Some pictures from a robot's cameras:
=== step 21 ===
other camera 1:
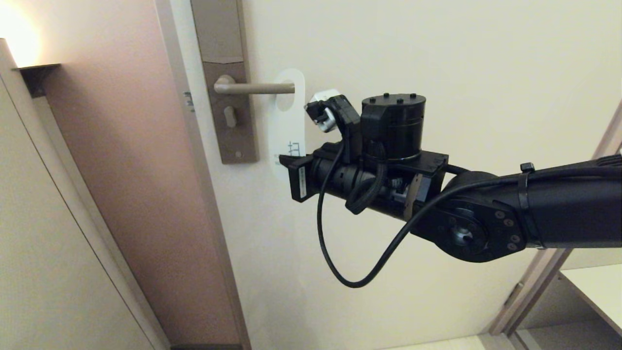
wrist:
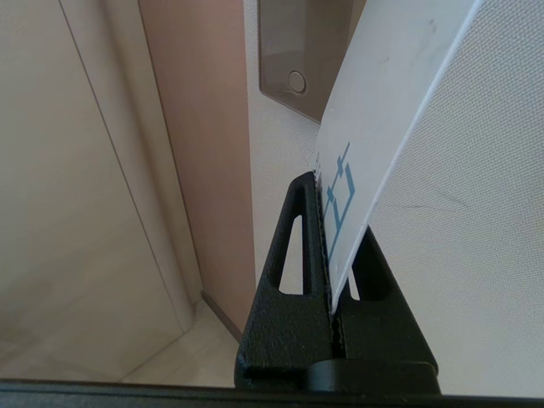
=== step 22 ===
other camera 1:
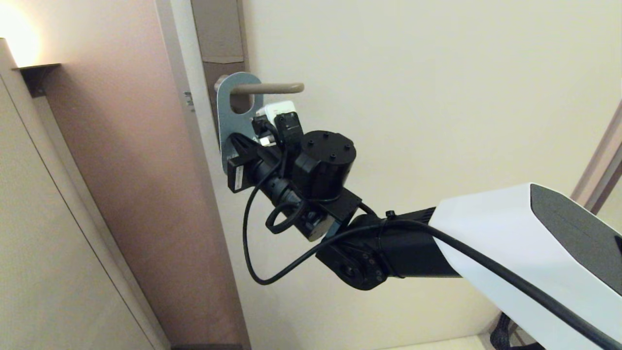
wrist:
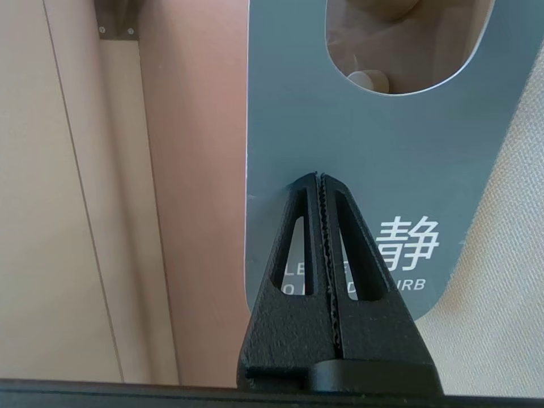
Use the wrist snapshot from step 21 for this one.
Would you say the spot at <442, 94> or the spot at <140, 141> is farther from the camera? Checking the spot at <442, 94> against the spot at <140, 141>, the farther from the camera turns out to be the spot at <140, 141>.
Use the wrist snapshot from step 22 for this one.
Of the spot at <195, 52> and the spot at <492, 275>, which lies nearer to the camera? Of the spot at <195, 52> and the spot at <492, 275>, the camera is closer to the spot at <492, 275>.
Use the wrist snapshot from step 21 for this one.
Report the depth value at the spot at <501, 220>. From the lens, the spot at <501, 220> is about 19.9 cm away.
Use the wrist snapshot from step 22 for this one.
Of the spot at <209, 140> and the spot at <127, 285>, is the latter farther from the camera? Yes
